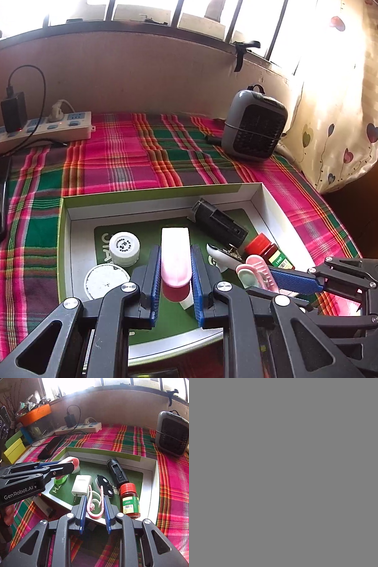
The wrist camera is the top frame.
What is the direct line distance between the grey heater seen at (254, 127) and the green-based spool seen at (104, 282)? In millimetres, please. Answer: About 324 millimetres.
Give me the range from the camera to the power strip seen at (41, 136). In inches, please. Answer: About 9.4 inches.
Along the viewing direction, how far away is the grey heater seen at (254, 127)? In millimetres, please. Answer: About 318 millimetres.
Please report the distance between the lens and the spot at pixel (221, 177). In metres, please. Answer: About 0.300 metres.
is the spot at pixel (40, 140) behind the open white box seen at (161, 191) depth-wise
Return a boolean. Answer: True
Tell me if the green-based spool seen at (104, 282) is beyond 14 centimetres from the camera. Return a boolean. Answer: False
